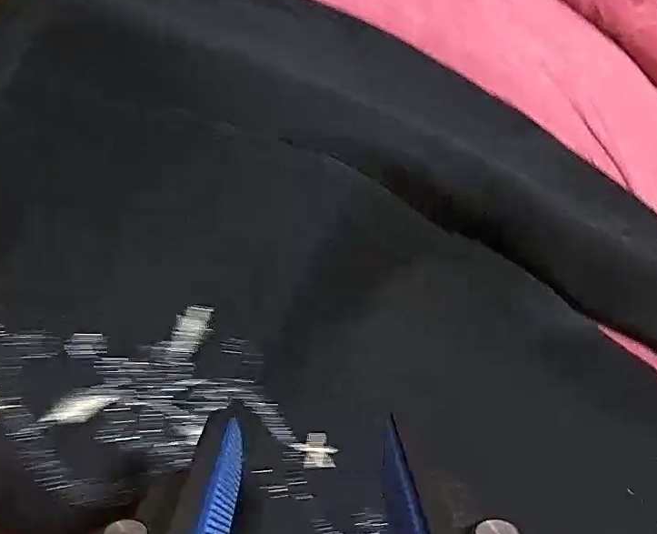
Operator: What is the true 3D distance from pixel (x=5, y=55) to pixel (x=344, y=265)?
Robot: About 0.196 m
Operator: What is the true 3D distance from pixel (x=31, y=145) to pixel (x=322, y=236)?
Robot: About 0.133 m
Operator: What is the true 3D distance from pixel (x=296, y=385) to pixel (x=547, y=361)?
Robot: About 0.160 m
Operator: What is the depth value of pixel (x=5, y=55)?
Robot: About 0.229 m
Operator: distance from camera to pixel (x=296, y=385)?
Robot: About 0.203 m
Operator: What distance is pixel (x=547, y=361) from the camera at?
Robot: About 0.291 m
Operator: 0.1 m — is pixel (x=31, y=145) closer than that to the camera?
Robot: No
